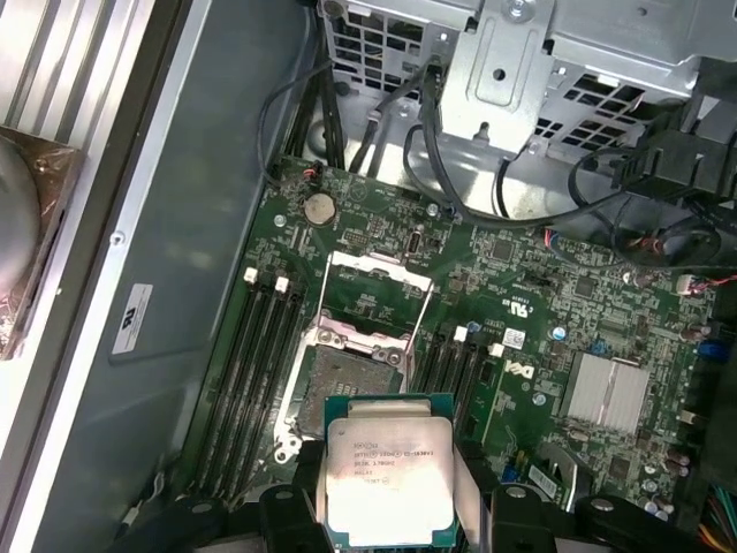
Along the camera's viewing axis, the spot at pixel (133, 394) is 21 centimetres out.
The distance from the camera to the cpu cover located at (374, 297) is 30 centimetres.
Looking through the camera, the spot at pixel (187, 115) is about 17 centimetres away.
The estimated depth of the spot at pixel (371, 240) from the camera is 30 centimetres.
